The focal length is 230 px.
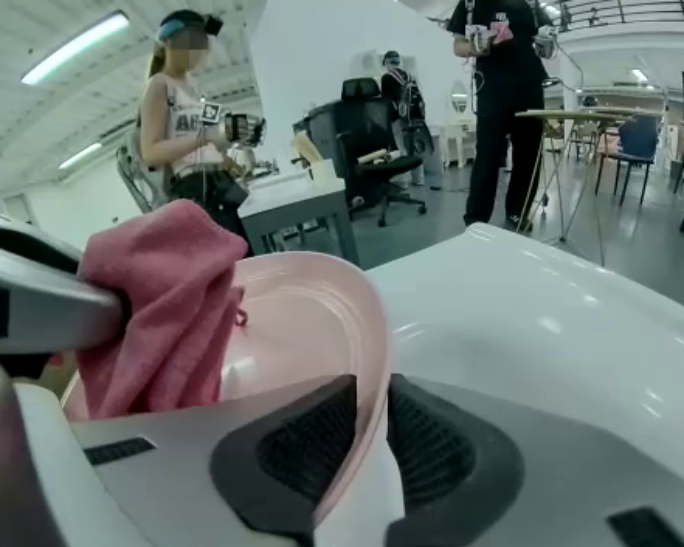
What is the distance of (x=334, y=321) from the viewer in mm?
168

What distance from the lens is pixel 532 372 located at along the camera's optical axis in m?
0.116

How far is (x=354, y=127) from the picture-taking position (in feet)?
5.956

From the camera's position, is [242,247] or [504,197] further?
[504,197]

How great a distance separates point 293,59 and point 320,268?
3.128 m

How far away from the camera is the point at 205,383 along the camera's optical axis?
0.126m

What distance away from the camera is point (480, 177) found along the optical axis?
112.7 cm

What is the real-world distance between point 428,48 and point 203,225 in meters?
4.673

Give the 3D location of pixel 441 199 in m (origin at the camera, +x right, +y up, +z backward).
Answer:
(0.948, 0.718, -2.067)

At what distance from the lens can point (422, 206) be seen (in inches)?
70.44

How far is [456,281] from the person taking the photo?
0.207 meters

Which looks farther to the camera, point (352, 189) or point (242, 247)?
point (352, 189)

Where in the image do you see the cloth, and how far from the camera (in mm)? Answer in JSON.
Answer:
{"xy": [165, 301], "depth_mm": 103}

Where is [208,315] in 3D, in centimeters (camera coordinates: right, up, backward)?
(-7.4, -2.3, -12.3)

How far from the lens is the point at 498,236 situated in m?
0.236

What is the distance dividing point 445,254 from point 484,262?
43 millimetres

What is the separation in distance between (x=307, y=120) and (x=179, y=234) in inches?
100.88

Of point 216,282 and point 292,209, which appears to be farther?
point 292,209
